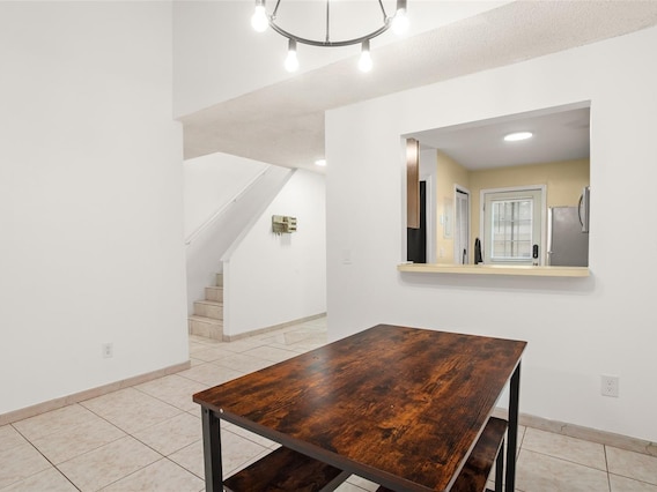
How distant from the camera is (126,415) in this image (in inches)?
103

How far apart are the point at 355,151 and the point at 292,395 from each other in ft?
7.45

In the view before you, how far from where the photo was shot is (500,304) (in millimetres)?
2465

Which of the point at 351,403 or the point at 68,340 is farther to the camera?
the point at 68,340

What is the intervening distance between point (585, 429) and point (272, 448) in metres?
1.84

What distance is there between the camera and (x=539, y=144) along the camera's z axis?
4.40m

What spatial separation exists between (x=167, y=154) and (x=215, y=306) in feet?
7.60

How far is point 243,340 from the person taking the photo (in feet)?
15.4

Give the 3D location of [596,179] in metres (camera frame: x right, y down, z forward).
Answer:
(1.52, -0.38, 2.13)

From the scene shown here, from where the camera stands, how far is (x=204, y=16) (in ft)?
10.3

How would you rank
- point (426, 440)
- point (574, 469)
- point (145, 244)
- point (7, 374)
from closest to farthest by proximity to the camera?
point (426, 440), point (574, 469), point (7, 374), point (145, 244)

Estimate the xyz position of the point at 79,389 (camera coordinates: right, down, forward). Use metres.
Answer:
(-1.87, 1.08, 2.82)

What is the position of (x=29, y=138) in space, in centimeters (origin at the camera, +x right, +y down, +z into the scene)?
(-205, -74, 258)

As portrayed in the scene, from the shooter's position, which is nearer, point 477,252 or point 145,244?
point 145,244

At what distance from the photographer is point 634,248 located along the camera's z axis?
2.04m

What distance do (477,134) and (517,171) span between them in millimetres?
2192

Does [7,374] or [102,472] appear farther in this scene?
[7,374]

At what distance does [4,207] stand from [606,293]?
3.76m

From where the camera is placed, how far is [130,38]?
3125mm

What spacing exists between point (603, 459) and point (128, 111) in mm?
4034

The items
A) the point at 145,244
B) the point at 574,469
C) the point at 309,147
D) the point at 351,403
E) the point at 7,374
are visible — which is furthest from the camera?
the point at 309,147

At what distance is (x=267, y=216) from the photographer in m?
5.09

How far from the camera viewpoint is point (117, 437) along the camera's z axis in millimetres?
2311
